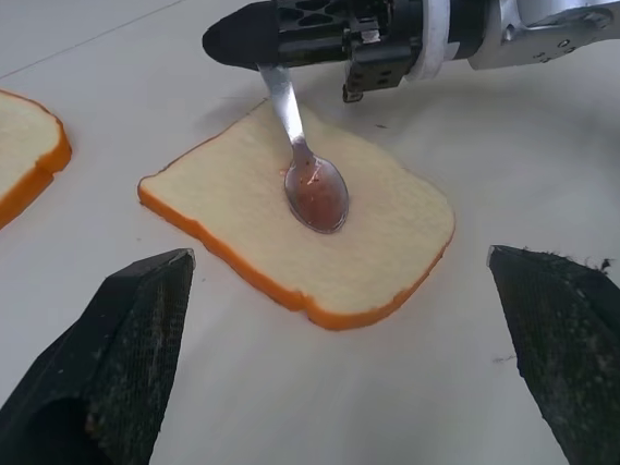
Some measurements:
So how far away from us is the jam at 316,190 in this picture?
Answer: ~0.225m
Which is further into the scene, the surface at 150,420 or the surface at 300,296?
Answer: The surface at 300,296
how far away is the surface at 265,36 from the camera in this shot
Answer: ~0.219m
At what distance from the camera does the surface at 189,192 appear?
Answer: ~0.233m
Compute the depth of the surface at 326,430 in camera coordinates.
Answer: ~0.166m
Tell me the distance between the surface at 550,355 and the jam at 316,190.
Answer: ~0.158m
